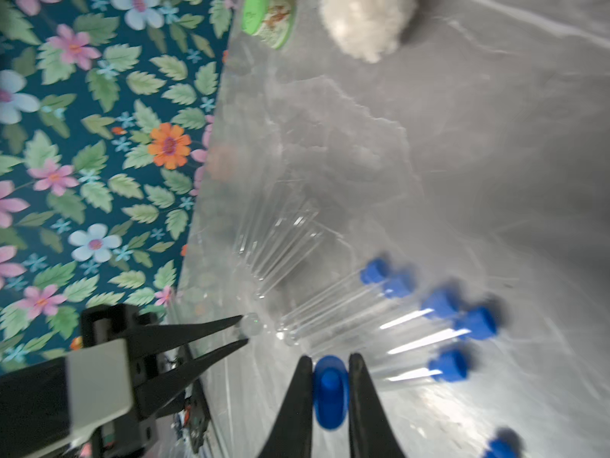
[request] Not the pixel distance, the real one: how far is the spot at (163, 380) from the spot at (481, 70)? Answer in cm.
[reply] 29.7 cm
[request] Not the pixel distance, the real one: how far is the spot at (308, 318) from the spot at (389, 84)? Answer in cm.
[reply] 22.1 cm
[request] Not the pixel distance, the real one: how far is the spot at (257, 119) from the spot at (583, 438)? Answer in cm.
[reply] 46.0 cm
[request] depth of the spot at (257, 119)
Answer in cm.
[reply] 43.0 cm
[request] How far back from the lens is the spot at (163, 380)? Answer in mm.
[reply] 196 mm
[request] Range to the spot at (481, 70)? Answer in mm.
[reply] 159 mm
